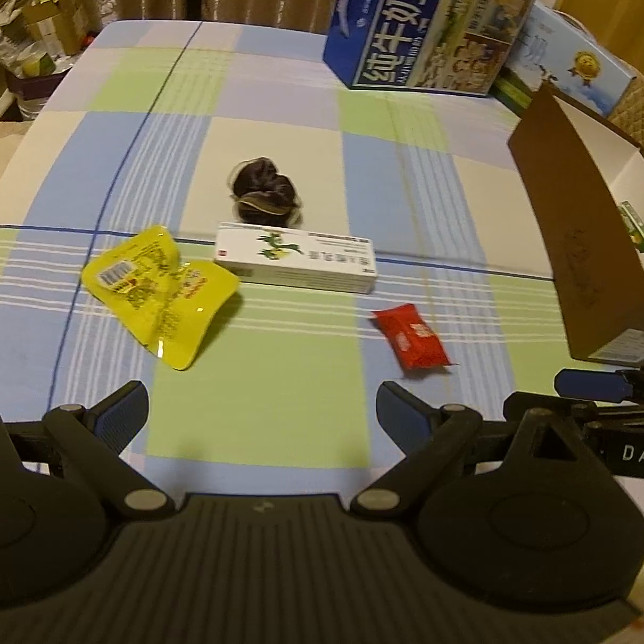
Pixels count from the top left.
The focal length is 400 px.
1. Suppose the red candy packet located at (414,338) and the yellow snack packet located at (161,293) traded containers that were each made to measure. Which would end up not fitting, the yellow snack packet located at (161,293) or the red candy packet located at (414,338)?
the yellow snack packet
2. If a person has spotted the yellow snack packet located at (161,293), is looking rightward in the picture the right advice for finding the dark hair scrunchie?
yes
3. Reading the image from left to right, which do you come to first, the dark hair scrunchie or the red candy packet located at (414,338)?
the dark hair scrunchie
